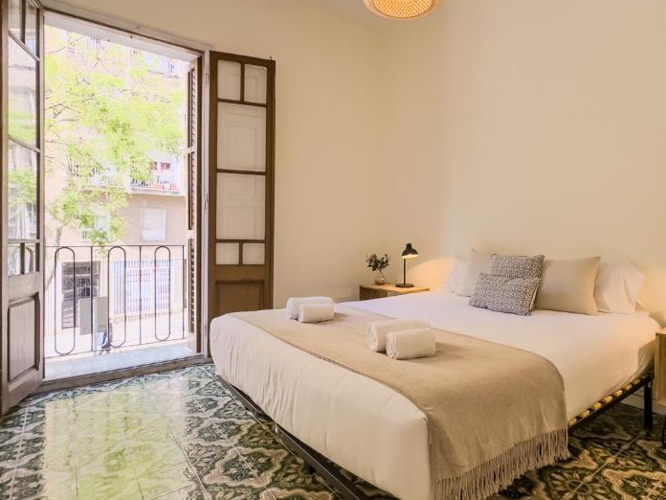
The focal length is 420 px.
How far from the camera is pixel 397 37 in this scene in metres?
4.84

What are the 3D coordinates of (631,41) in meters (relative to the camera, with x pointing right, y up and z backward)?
(2.15, 1.50, -2.76)

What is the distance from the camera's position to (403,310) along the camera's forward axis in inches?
115

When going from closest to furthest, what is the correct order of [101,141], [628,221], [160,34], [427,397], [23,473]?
[427,397] < [23,473] < [628,221] < [160,34] < [101,141]

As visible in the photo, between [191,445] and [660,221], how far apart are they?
3.27 meters

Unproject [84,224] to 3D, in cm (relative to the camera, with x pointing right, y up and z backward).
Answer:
(-385, 42, -724)

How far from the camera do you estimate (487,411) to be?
1499 millimetres

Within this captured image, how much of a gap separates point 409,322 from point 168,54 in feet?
12.0

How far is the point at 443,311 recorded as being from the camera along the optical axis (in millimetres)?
2879

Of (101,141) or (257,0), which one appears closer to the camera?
(257,0)

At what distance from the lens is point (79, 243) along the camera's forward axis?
8440 mm

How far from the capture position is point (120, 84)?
7.77m

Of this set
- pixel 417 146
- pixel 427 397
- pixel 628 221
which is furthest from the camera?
pixel 417 146

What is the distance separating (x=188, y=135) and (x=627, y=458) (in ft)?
14.8

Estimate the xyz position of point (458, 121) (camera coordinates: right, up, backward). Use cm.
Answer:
(129, 130, -411)

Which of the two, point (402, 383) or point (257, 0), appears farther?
point (257, 0)

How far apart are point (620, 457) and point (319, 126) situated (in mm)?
3945

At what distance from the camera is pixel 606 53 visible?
2.90 metres

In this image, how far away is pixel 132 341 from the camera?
17.9 ft

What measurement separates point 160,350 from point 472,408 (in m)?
3.84

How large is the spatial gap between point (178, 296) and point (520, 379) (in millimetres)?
7610

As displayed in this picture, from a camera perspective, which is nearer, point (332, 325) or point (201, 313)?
point (332, 325)

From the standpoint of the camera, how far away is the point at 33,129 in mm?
3302
